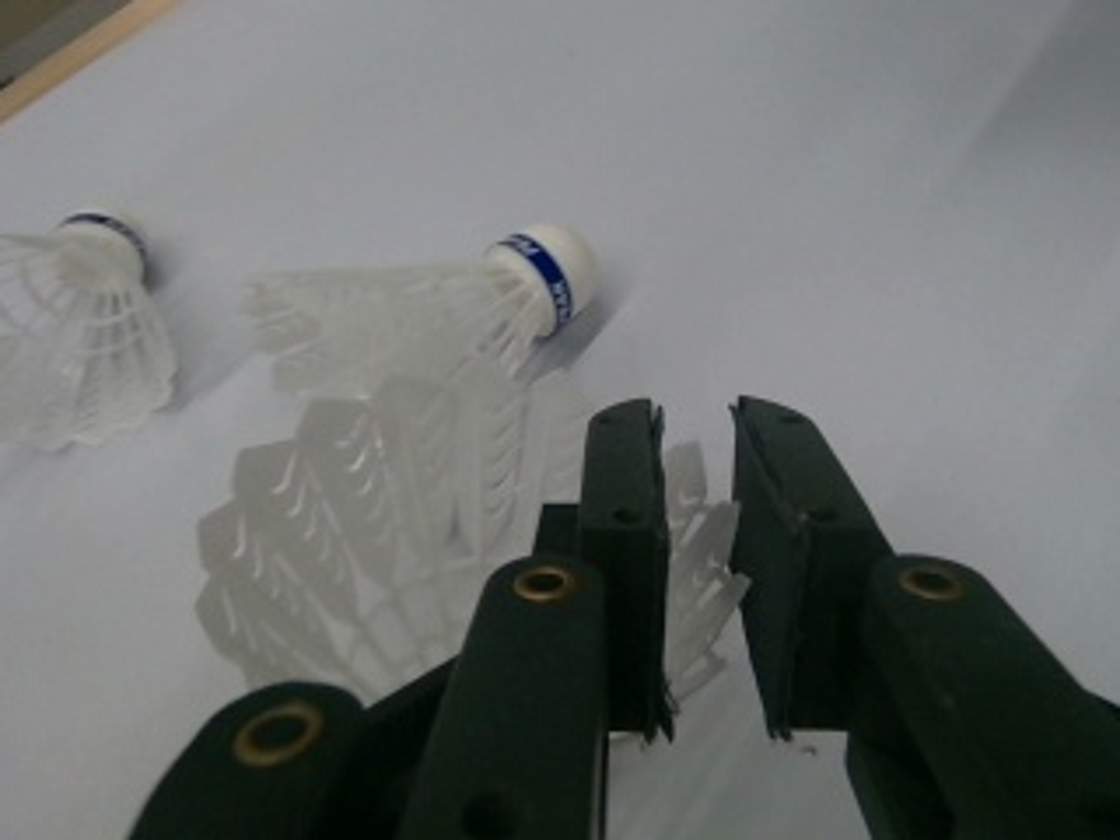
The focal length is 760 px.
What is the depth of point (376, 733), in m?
0.063
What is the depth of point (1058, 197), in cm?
19.0
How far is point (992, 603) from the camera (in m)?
0.069
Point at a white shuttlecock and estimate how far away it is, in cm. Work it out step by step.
Location: (19, 323)
Edge pixels: (0, 237), (44, 446)
Apparent span = √((44 - 0)² + (446 - 237)²) = 214 px
Actual span ≈ 5.8 cm
Distance = focal length · actual span / apparent span = 760 · 5.8 / 214 = 20.6 cm
